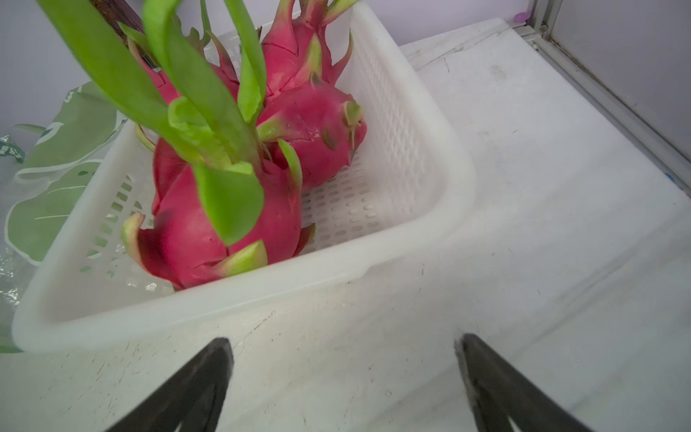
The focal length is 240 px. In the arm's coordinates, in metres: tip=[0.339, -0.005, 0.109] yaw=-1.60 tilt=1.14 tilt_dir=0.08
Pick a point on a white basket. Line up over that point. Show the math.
White basket: pixel (361, 215)
Spot straight below the gripper: (375, 378)
Error right in the image ~ -0.003 m
Error up in the image ~ 0.127 m
Image right, in the arm's axes = (cos(yaw), sin(yaw)) = (cos(-1.60), sin(-1.60)) = (-0.029, -1.000)
Image up, in the arm's axes = (-sin(yaw), cos(yaw)) = (1.000, -0.029)
Move = error right * image right + error up * image up = -0.003 * (-0.029, -1.000) + 0.127 * (1.000, -0.029) = (0.127, -0.001) m
New position = tip + move = (0.339, -0.005) + (0.127, -0.001) = (0.466, -0.006) m
Length of the move = sqrt(0.127**2 + (-0.001)**2) = 0.127 m
Lined up already (within 0.02 m)? 0.127 >= 0.02, so no
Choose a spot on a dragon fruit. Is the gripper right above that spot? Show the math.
Dragon fruit: pixel (286, 41)
Spot straight below the gripper: (375, 378)
Error right in the image ~ -0.055 m
Error up in the image ~ 0.265 m
Image right, in the arm's axes = (cos(yaw), sin(yaw)) = (cos(-1.60), sin(-1.60)) = (-0.029, -1.000)
Image up, in the arm's axes = (-sin(yaw), cos(yaw)) = (1.000, -0.029)
Move = error right * image right + error up * image up = -0.055 * (-0.029, -1.000) + 0.265 * (1.000, -0.029) = (0.267, 0.047) m
New position = tip + move = (0.339, -0.005) + (0.267, 0.047) = (0.606, 0.042) m
Length of the move = sqrt(0.267**2 + 0.047**2) = 0.271 m
Lined up (within 0.02 m)? 0.271 >= 0.02, so no
